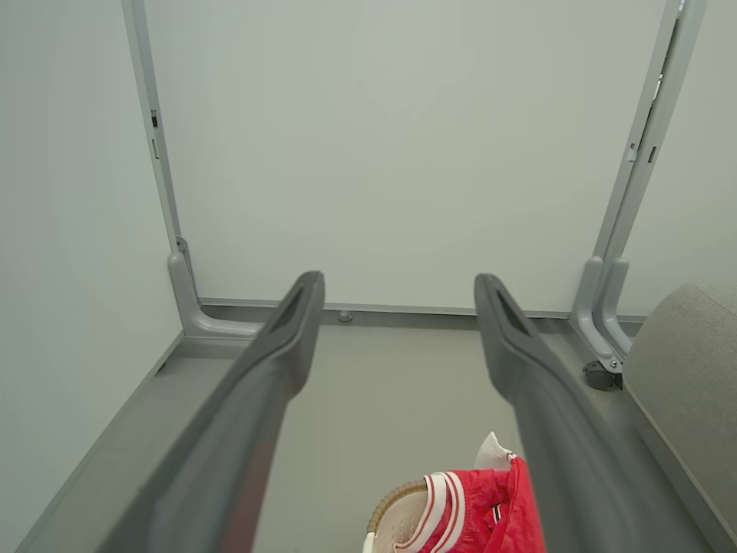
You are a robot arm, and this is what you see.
**Checking: how far is the spot at pixel (523, 367) from my camera right now? Measure in centimeters. Roughly is fine. Leave out the unit.**
8

**Checking: how far is the spot at pixel (139, 464) from my camera right now? Measure in centimeters. Roughly is fine. Leave out the unit.**
64

**Checking: how far is the spot at pixel (33, 197) from my camera right now? Measure in centimeters. Roughly is fine. Leave out the unit.**
43

**Checking: how far is the spot at pixel (686, 162) from my camera right now? Measure in centimeters. Roughly is fine. Leave out the unit.**
74

**Checking: how far is the spot at pixel (66, 534) from my camera right now? Measure in centimeters. Roughly is fine. Leave out the unit.**
54

**Checking: how far is the spot at pixel (342, 111) from my camera right now? Measure in centimeters. Roughly is fine. Leave out the unit.**
72

**Any idea how far the spot at pixel (139, 464) is from the spot at pixel (523, 367)? Measure in centimeters. Roughly is fine. Leave out the unit.**
76

**the camera and the spot at pixel (591, 346) less than 40 cm apart? Return a boolean.**
False

